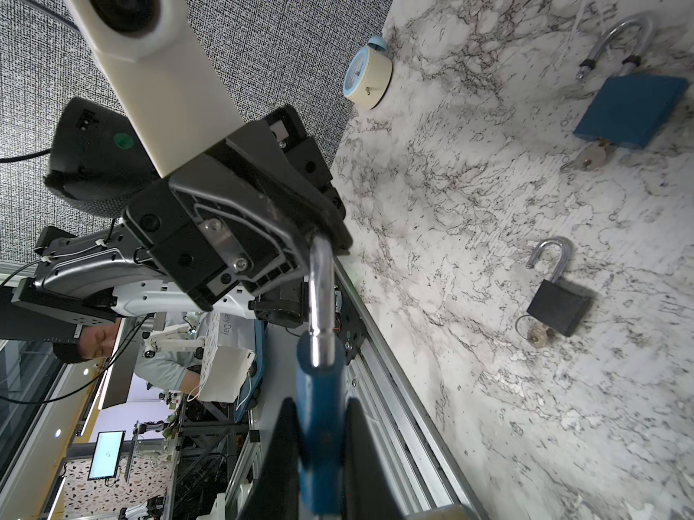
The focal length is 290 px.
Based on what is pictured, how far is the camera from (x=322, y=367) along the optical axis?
7.4 centimetres

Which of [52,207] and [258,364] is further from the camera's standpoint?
[258,364]

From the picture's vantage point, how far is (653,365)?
0.188 m

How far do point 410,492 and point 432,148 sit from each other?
371mm

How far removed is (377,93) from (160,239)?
1.557 ft

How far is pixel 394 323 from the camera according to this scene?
387 millimetres

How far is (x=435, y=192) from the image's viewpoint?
363 mm

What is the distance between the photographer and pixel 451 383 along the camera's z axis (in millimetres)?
301

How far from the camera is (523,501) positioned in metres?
0.233

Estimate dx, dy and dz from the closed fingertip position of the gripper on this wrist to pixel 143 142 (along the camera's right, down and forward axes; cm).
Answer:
(-8.4, -9.7, 2.8)

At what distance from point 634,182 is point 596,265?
0.186 feet

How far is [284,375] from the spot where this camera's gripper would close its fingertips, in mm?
626

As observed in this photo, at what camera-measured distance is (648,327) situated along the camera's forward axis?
192mm

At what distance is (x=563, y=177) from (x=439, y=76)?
0.231 meters

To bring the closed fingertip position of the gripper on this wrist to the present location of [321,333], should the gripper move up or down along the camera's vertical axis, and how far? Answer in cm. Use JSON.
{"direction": "up", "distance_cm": 2.9}

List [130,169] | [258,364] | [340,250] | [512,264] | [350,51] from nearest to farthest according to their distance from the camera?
[340,250]
[130,169]
[512,264]
[350,51]
[258,364]

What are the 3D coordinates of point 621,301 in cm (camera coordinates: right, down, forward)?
(17.9, 2.5, 20.4)

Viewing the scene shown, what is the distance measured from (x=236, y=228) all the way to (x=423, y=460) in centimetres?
30.5

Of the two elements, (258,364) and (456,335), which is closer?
(456,335)

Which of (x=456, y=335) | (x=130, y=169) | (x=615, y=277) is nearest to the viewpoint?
(x=130, y=169)

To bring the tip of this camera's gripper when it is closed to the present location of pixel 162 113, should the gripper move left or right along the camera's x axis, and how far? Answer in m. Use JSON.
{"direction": "left", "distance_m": 0.073}

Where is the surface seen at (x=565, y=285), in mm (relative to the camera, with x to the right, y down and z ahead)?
(164, 18, 232)

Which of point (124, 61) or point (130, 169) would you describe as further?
point (130, 169)

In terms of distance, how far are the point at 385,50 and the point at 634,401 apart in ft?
1.767

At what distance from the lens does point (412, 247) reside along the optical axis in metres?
0.383

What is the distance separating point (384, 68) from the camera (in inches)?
19.18

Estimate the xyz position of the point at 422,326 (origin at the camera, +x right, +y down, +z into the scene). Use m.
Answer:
(0.086, 0.071, 0.346)
